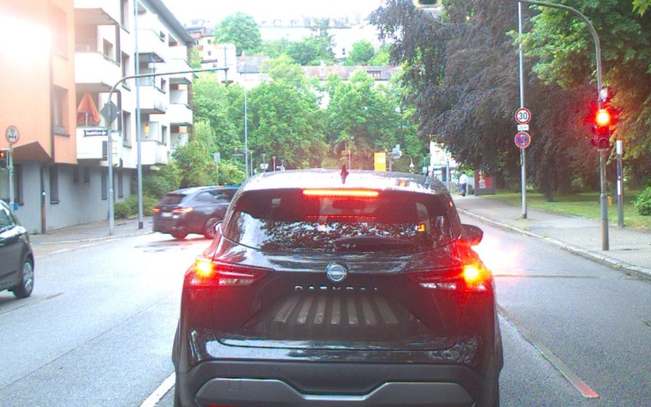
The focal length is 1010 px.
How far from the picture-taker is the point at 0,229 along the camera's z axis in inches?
518

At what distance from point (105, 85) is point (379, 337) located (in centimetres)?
3726

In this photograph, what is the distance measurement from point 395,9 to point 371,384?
193ft

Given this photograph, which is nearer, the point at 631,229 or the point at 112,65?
the point at 631,229

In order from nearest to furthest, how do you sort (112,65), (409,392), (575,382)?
1. (409,392)
2. (575,382)
3. (112,65)

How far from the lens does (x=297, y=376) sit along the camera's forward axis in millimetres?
5042

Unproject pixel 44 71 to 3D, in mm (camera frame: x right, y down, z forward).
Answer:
(-9485, -4244, 34618)

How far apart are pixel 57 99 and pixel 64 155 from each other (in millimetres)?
2353

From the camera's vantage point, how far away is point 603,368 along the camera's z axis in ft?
28.1

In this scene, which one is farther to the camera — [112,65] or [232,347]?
[112,65]

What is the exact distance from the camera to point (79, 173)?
137 ft

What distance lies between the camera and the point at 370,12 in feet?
209

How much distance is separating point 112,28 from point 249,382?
43.5 meters

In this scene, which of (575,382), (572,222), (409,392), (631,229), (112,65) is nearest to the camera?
(409,392)

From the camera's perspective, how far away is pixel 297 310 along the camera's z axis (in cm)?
510

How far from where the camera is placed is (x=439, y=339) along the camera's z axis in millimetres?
5076

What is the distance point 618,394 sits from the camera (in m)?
7.46

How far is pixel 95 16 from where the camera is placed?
41.1 m

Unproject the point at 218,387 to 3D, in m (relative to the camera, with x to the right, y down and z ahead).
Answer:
(-0.53, 0.88, 5.12)

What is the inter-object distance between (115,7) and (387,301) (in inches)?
1556

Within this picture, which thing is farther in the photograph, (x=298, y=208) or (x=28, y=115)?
(x=28, y=115)

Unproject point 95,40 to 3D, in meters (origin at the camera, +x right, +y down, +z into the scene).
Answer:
(-9.81, -6.65, 43.77)

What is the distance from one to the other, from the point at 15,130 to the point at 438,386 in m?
29.6
